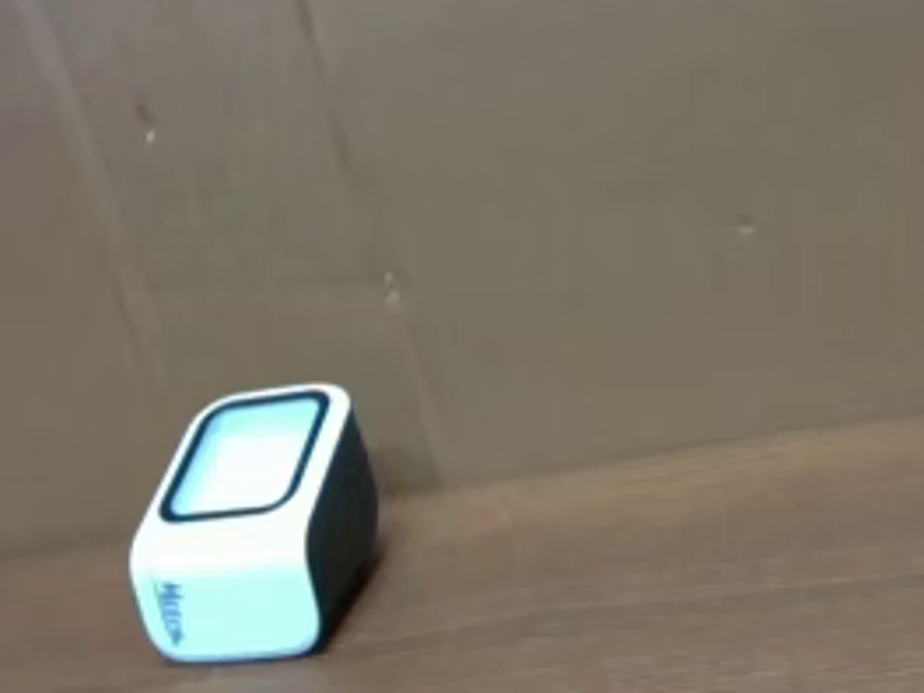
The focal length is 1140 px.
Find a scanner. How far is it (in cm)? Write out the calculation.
Position in the image: (253, 526)
Edges: (138, 531), (379, 516)
Size in pixels = √((379 − 138)² + (531 − 516)²) = 241 px
Real size ≈ 11.5 cm
Distance from the camera = focal length × real size ÷ size in pixels = 1140 × 11.5 ÷ 241 = 54.4 cm
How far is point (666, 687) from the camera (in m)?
0.439
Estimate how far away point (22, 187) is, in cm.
60.8
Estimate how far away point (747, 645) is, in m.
0.452
